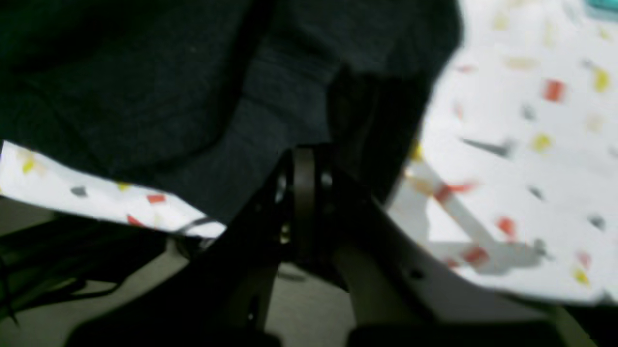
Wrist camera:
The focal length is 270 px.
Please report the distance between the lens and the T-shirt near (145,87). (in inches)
approximately 4.9 in
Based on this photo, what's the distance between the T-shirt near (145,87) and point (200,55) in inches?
approximately 1.2 in
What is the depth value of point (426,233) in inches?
approximately 5.0 in
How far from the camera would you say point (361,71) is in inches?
approximately 4.9 in
